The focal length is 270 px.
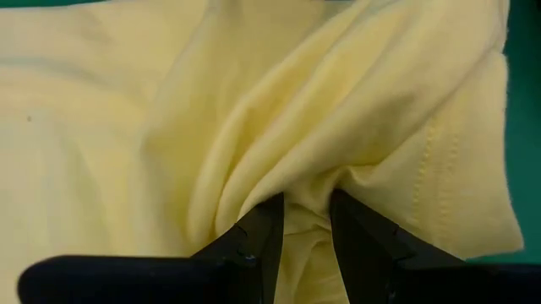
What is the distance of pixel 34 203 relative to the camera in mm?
158

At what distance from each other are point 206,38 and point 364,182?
0.346 feet

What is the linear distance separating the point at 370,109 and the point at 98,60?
0.169m

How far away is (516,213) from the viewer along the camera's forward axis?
116 mm

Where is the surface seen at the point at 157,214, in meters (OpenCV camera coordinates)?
(-0.055, 0.029, 0.131)

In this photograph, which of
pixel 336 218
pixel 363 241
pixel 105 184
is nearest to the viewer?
pixel 363 241

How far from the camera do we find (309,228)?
112mm

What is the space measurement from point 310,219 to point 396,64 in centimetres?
6.4

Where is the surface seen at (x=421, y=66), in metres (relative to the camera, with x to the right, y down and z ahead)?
(0.046, -0.027, 0.084)

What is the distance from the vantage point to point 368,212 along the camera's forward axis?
83mm

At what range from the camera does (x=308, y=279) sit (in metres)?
0.118

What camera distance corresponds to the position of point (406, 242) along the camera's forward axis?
6.4cm

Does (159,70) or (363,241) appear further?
(159,70)

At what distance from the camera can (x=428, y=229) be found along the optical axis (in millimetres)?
91

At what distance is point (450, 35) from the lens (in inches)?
3.35

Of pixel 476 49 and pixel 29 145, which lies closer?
pixel 476 49

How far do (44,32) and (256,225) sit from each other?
211mm

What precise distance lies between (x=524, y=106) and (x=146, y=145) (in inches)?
6.94

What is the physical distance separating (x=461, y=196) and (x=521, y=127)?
6.5cm

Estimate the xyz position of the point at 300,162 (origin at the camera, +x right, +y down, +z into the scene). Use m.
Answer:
(0.009, 0.003, 0.092)

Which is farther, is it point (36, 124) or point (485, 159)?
point (36, 124)

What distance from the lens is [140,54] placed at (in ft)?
0.541

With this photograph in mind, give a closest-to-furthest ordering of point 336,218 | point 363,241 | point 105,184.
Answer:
point 363,241, point 336,218, point 105,184
